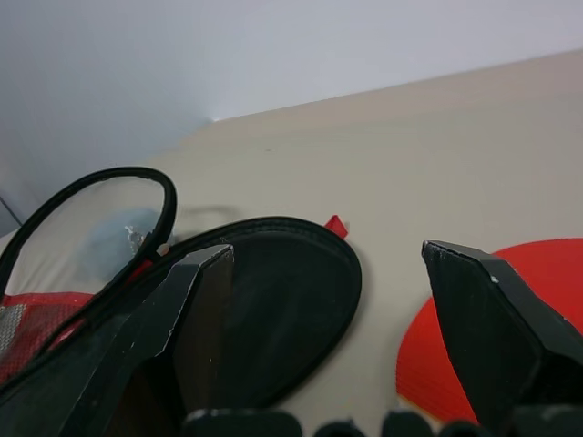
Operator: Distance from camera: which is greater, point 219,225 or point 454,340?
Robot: point 219,225
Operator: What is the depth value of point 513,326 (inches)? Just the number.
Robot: 2.5
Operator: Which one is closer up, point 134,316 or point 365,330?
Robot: point 134,316
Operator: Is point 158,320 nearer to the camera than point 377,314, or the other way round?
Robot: point 158,320
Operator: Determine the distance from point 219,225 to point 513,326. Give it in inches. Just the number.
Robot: 11.8
